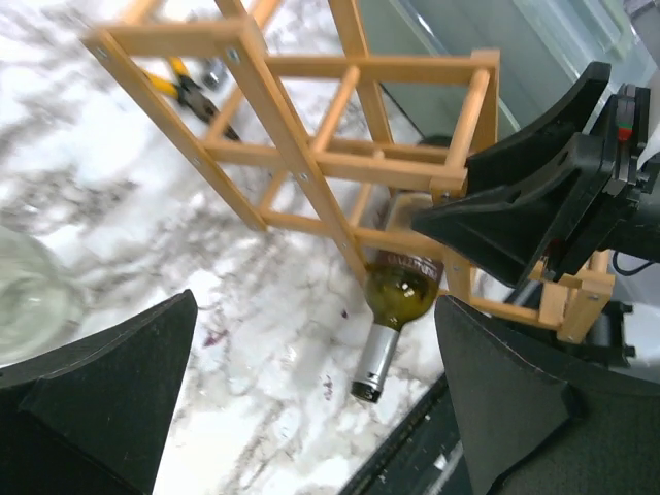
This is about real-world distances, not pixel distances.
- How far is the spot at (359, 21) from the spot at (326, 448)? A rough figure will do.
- ~40 centimetres.
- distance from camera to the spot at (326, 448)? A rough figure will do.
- ~43 centimetres.
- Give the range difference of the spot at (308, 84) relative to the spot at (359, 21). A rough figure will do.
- ~20 centimetres.
